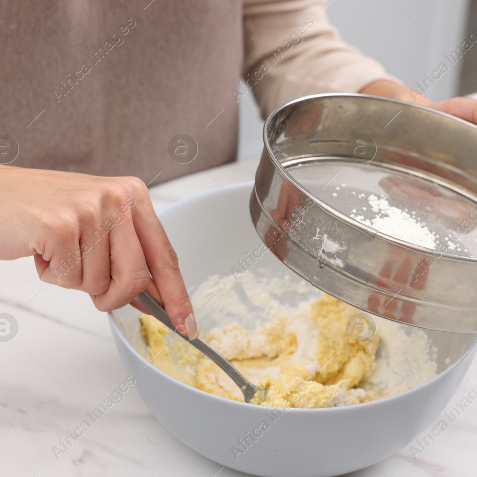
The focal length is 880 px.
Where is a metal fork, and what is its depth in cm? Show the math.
Location: (198, 343)
Opposite edges: (138, 295), (255, 391)
Span in the image = sqrt((255 - 138)**2 + (391 - 295)**2) = 151 px
True span ~ 10.1 cm
Distance from the camera = focal length * true span / span in the image = 880 * 10.1 / 151 = 58.9 cm
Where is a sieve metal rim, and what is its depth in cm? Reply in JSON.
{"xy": [392, 239], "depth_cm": 48.5}
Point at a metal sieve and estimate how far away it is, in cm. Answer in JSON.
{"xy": [433, 191], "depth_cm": 63.3}
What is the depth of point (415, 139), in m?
0.648
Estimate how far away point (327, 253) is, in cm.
51.1
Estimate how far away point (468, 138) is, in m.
0.638
